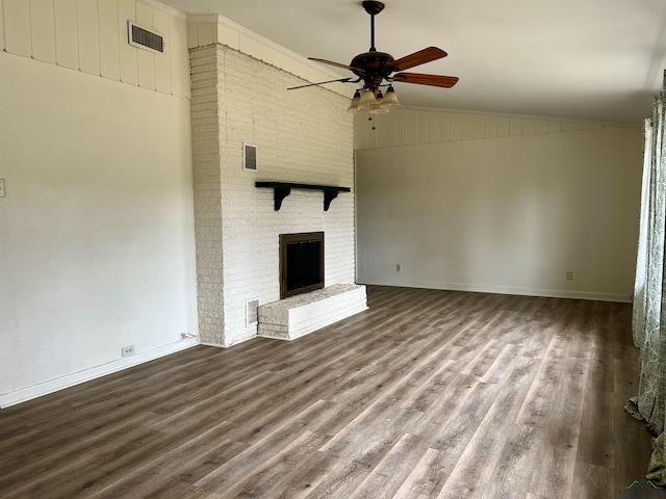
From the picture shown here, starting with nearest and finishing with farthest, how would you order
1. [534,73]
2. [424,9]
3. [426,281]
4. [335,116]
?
1. [424,9]
2. [534,73]
3. [335,116]
4. [426,281]

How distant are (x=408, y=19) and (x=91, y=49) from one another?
8.27 ft

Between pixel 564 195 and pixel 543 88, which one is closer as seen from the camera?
pixel 543 88

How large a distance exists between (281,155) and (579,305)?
15.0 ft

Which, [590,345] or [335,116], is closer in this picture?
[590,345]

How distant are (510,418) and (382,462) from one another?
1.01 metres

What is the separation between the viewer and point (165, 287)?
177 inches

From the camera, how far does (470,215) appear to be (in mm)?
7598

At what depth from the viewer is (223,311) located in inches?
185

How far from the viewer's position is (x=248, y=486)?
229cm

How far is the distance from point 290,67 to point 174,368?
3.58 metres

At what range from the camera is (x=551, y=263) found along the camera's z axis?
711 centimetres

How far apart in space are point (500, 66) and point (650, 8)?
70.2 inches

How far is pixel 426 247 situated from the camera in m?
8.00

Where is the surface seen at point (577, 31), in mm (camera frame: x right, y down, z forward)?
(1676, -1497, 3232)

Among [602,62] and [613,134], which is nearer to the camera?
[602,62]

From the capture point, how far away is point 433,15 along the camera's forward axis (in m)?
3.44

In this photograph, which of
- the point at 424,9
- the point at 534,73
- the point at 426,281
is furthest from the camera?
the point at 426,281

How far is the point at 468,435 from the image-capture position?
9.14 ft

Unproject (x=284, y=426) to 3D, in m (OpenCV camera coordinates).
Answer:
(-0.30, 1.10, 2.92)

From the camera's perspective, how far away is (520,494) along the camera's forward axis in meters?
2.19

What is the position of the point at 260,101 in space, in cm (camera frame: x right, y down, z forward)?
(-79, -161, 512)

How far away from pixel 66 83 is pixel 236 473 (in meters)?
3.11
